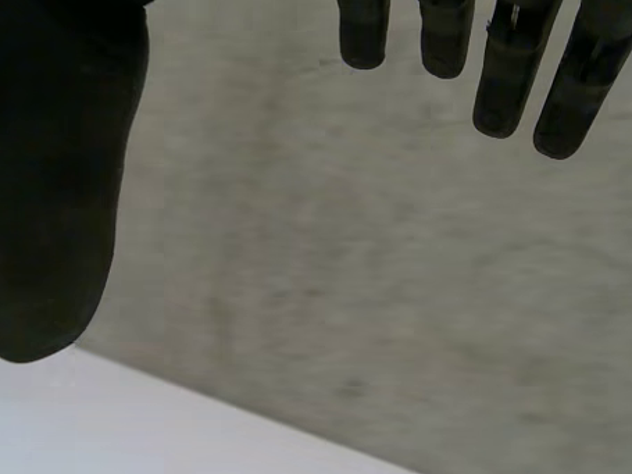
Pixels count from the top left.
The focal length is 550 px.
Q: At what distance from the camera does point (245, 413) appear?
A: 65.0 cm
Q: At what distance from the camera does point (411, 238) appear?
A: 60.7 cm
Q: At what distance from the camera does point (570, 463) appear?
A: 57.4 cm
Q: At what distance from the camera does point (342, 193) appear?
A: 62.3 cm
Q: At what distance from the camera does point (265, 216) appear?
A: 64.5 cm
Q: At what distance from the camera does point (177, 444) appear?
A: 55.5 cm
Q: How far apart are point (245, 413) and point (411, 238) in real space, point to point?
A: 28.8 cm
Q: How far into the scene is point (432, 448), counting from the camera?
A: 61.0 cm
